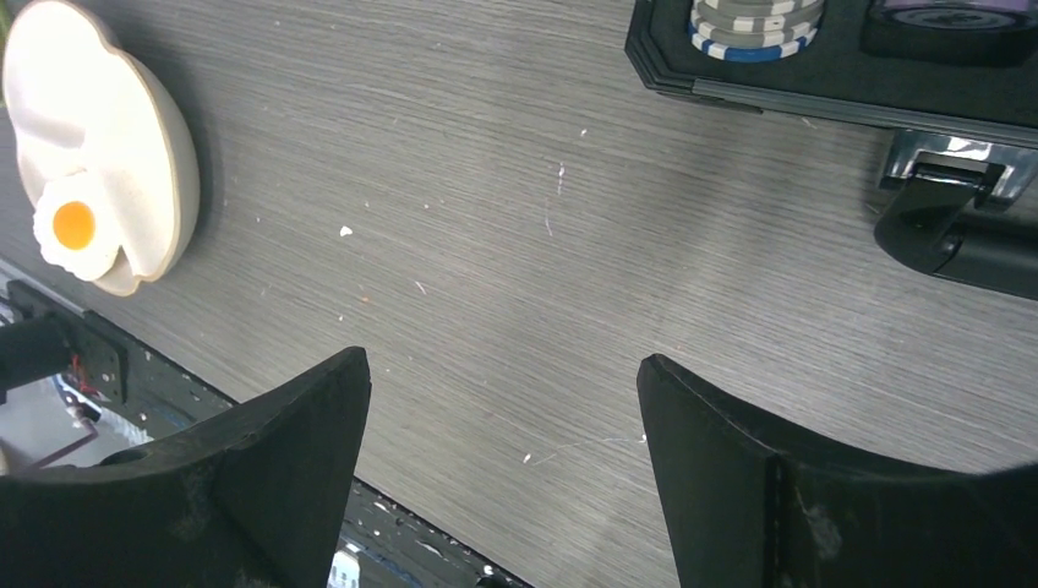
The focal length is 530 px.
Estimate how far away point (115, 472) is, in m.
0.063
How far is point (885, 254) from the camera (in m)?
0.216
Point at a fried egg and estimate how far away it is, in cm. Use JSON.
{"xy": [74, 219], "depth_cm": 43.0}
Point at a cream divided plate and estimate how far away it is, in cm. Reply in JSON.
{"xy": [105, 150], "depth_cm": 39.0}
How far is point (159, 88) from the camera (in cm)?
35.1
